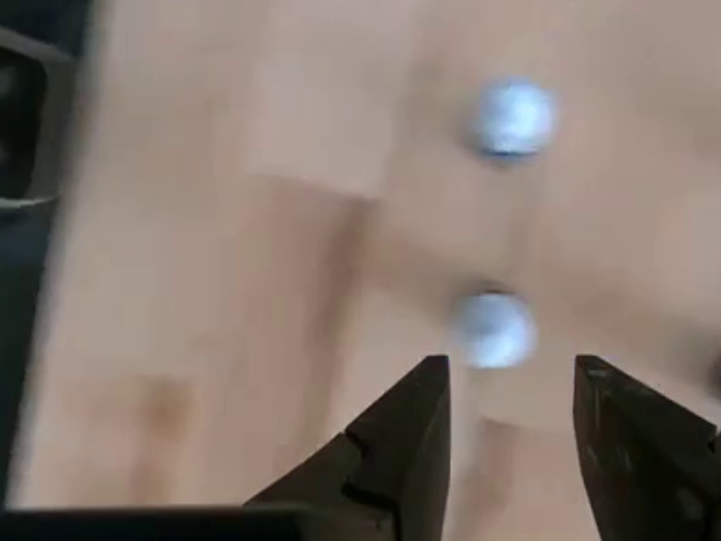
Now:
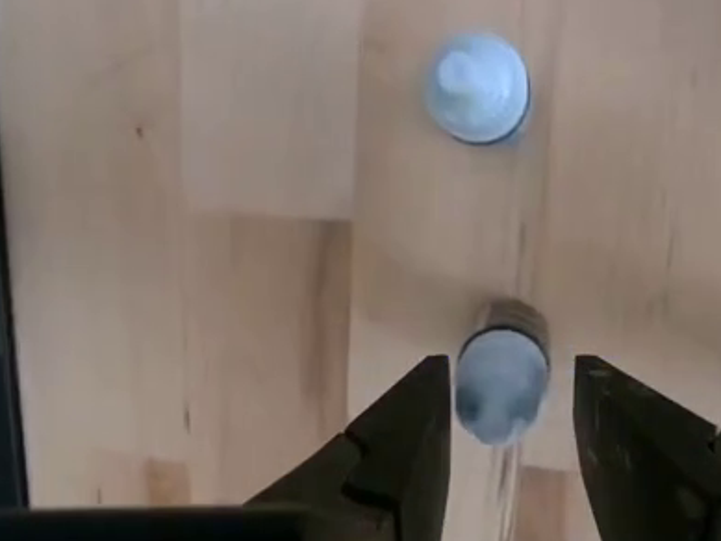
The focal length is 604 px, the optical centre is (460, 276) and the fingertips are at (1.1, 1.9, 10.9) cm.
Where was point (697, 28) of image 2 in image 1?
[659, 105]
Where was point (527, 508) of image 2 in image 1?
[480, 455]
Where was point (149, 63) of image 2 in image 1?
[241, 48]
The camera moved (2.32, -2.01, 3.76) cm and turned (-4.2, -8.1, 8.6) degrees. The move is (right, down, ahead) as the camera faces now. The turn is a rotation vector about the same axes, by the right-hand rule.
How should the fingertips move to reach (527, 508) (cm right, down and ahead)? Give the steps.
Match in image 1: (480, 455)
Lens distortion: small
With the camera's turn undone = (480, 455) rotated by (4.2, 8.1, -8.6) degrees = (588, 399)
Shift in y = 399 - 508 = -109 px
Pixels from centre = 399 - 276 = 123 px
Depth = (focal length · move down - pixels from centre · move ahead) / shift = (604 · (-2.01) - 123 · 3.76) / (-109) = (-1214.04 - 462.48) / (-109) = -1676.52 / (-109) = 15.4 cm
Right of the camera = (x - centre x) · depth / focal length = (527 - 460) · 15.4 / 604 = 1.7 cm
Down from the camera = (y - centre y) · depth / focal length = (508 - 276) · 15.4 / 604 = 5.9 cm
Offset = (right, down, depth) - fingertips = (1.7, 5.9, 15.4) - (1.1, 1.9, 10.9) = (0.6, 4.0, 4.5) cm
Between the fingers? no
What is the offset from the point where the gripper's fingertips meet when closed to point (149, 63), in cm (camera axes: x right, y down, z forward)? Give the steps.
Match in image 1: (241, 48)
Lens distortion: small
With the camera's turn undone = (241, 48) rotated by (4.2, 8.1, -8.6) degrees = (295, 36)
Shift in x = 295 - 149 = 146 px
Pixels from centre = 295 - 460 = -165 px
Depth = (focal length · move right - pixels from centre · move ahead) / shift = (604 · 2.32 - (-165) · 3.76) / 146 = (1401.28 - (-620.4)) / 146 = 2021.68 / 146 = 13.8 cm
Right of the camera = (x - centre x) · depth / focal length = (149 - 460) · 13.8 / 604 = -7.1 cm
Down from the camera = (y - centre y) · depth / focal length = (63 - 276) · 13.8 / 604 = -4.9 cm
Offset = (right, down, depth) - fingertips = (-7.1, -4.9, 13.8) - (1.1, 1.9, 10.9) = (-8.2, -6.8, 2.9) cm
Between the fingers? no
